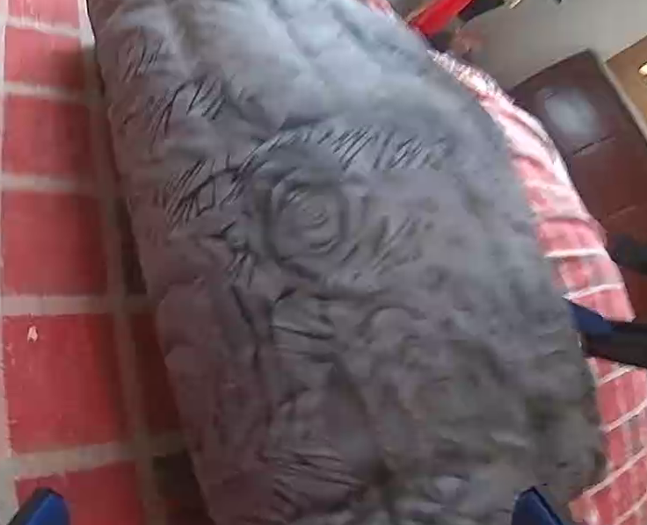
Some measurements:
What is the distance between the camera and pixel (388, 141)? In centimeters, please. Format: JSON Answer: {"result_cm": 17.7}
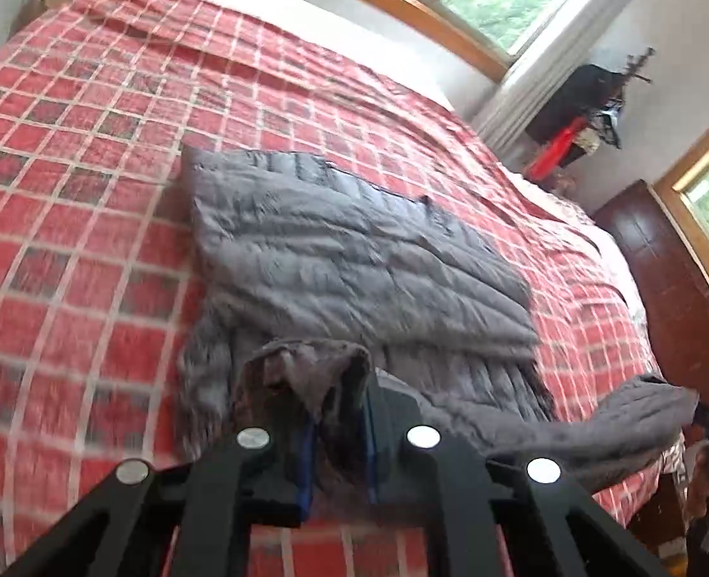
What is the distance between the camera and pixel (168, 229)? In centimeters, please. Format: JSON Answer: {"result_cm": 32.1}
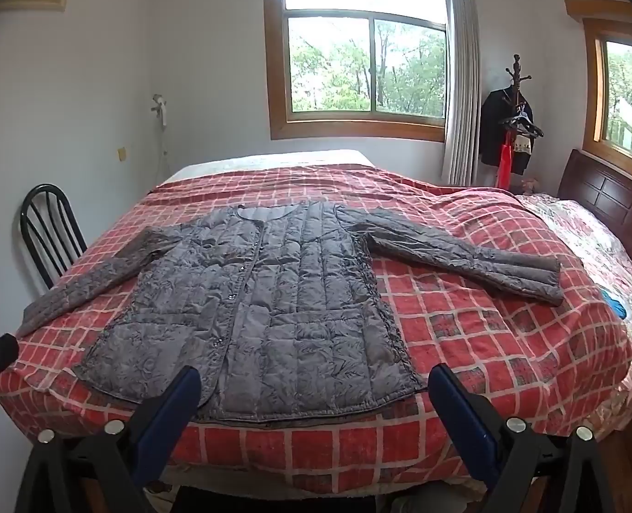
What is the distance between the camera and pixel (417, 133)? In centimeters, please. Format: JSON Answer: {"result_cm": 218.5}
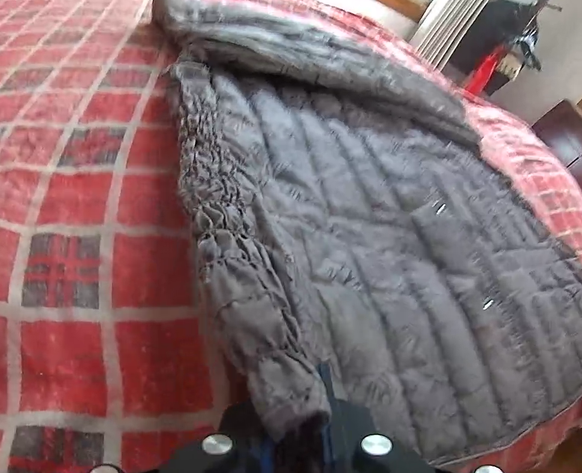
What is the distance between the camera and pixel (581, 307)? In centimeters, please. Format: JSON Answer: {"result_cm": 27.3}
